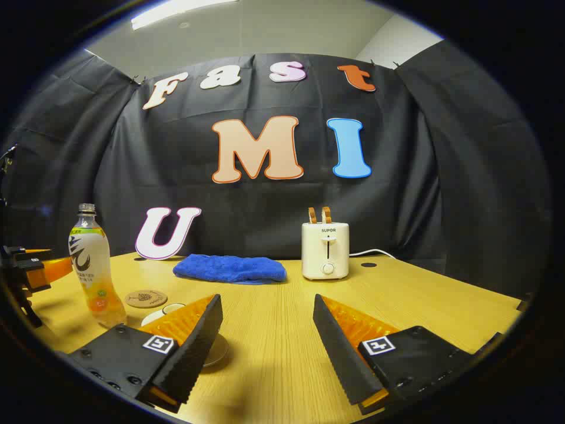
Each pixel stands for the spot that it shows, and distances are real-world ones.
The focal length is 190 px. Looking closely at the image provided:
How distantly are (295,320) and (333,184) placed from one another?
0.580 meters

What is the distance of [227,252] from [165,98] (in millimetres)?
1135

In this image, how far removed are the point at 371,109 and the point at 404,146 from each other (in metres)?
0.266

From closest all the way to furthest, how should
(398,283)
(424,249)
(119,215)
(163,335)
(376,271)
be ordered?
(163,335)
(398,283)
(376,271)
(424,249)
(119,215)

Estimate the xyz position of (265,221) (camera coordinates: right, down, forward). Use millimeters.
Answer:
(-69, 44, 748)

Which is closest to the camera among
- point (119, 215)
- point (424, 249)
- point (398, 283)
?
point (398, 283)

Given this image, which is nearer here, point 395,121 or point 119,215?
point 395,121

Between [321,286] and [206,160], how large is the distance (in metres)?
0.716

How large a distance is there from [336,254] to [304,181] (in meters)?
0.380

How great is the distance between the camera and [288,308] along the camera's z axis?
1.036ft

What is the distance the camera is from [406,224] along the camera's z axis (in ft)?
2.089

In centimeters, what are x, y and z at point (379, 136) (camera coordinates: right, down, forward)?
(43.4, -37.6, 69.8)

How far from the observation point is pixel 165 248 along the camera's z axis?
0.685 meters

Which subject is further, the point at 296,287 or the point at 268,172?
the point at 268,172

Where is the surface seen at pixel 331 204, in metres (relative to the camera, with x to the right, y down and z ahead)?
(0.188, -0.033, 0.714)

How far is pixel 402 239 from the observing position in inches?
25.37

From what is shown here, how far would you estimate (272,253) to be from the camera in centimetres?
74.6

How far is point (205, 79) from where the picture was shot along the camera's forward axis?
32.52 inches

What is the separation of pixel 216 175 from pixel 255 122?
1.074ft

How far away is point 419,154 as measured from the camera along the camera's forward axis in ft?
2.073

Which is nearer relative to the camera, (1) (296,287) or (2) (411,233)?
(1) (296,287)

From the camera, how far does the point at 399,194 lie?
655 mm

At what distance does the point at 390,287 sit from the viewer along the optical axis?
14.22 inches
